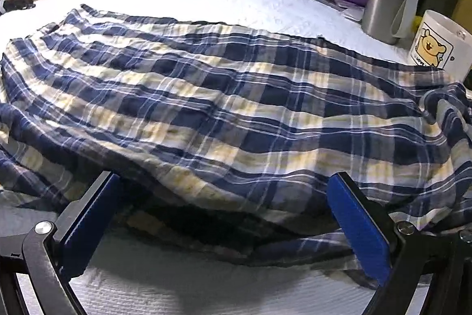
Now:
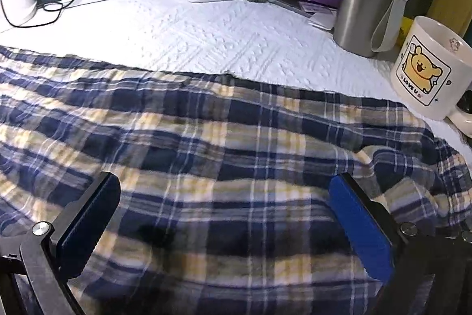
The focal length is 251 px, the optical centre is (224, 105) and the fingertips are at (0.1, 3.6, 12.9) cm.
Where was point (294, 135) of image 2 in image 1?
[322, 73]
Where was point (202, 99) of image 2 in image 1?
[257, 50]
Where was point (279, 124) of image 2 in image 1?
[311, 63]
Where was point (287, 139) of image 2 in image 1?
[317, 76]
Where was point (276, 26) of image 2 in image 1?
[316, 13]
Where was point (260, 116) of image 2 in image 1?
[297, 56]
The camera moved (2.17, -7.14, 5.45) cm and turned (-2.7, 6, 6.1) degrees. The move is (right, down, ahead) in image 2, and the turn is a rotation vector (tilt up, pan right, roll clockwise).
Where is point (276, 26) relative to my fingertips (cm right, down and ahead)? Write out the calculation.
In image 1: (316, 13)
Lens distortion: too large to triangulate
Depth by eye ~ 31.4 cm
Right of the camera ~ 7.0 cm
Down from the camera ~ -10.4 cm
From the fingertips = (right, down, depth) - fingertips = (7.0, -10.4, 31.4) - (0.1, 3.6, 12.9) = (6.9, -14.0, 18.5) cm
Between the fingers? no
